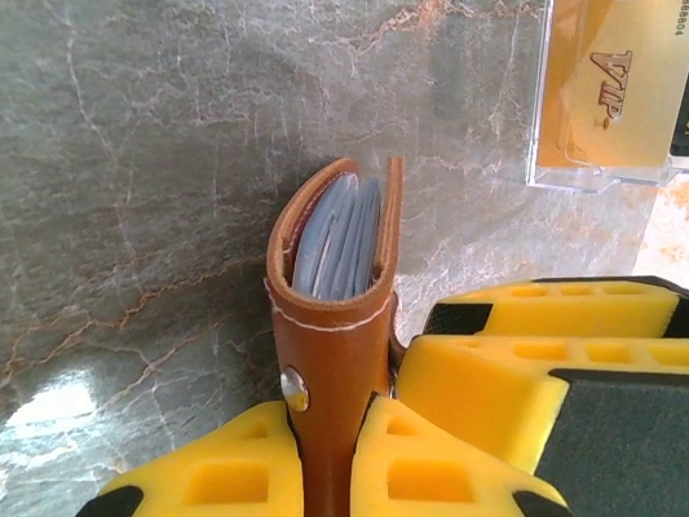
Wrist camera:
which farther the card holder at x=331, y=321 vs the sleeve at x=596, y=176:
The sleeve
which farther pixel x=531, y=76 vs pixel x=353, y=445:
Pixel x=531, y=76
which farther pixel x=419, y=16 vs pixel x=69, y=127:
Pixel x=419, y=16
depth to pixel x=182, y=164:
3.8 inches
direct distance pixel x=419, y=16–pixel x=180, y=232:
3.7 inches
